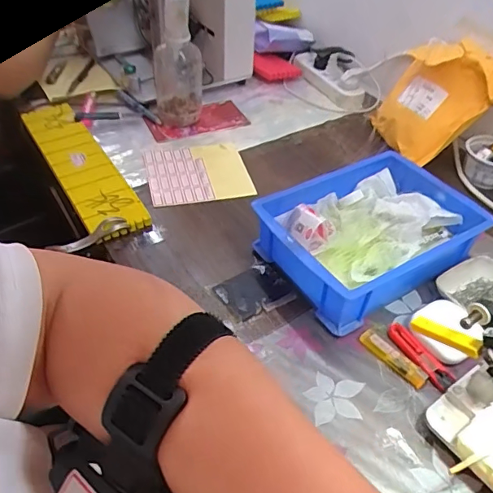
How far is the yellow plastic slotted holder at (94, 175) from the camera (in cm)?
76.3
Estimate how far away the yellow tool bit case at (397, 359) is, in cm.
50.9
